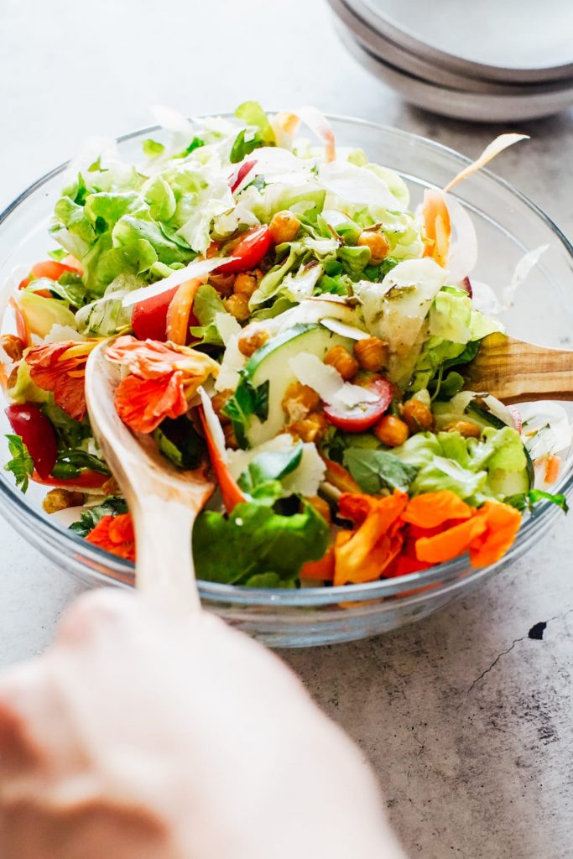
What's the physical length of the cherry tomato half at pixel (x=35, y=435), in inches?
Answer: around 1.5 inches
Taking depth into account, what's the distance between the sliced cucumber at pixel (x=282, y=372) and the cherry tomato half at pixel (x=35, y=435), in inches?
Answer: around 5.4 inches
Who's farther from the camera here, the wooden spoon at pixel (x=148, y=492) or the cherry tomato half at pixel (x=35, y=435)?
Answer: the cherry tomato half
